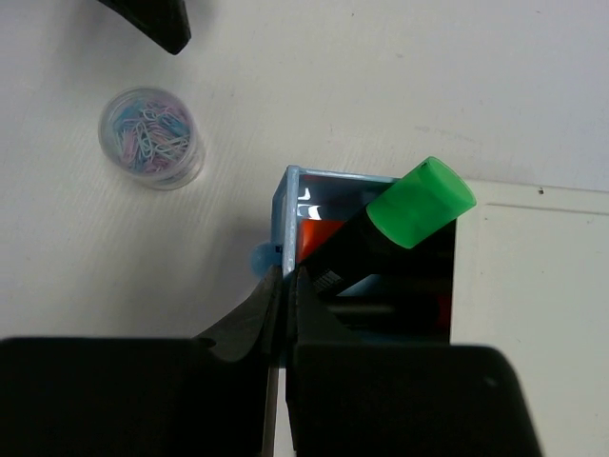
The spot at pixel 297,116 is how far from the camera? 30.2 cm
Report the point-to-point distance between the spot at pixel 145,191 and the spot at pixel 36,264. 9.3 cm
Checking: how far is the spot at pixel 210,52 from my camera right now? 29.4 cm
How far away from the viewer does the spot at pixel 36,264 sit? 26.9 cm
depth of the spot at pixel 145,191 28.2 cm
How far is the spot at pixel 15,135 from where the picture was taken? 27.0 cm
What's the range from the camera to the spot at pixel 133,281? 27.8 cm
